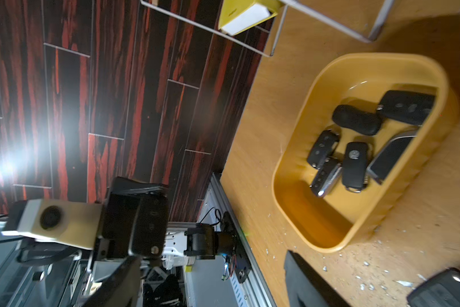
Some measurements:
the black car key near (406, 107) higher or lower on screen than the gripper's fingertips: higher
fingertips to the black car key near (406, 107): 29.0 cm
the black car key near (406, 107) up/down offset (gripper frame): 3.5 cm up
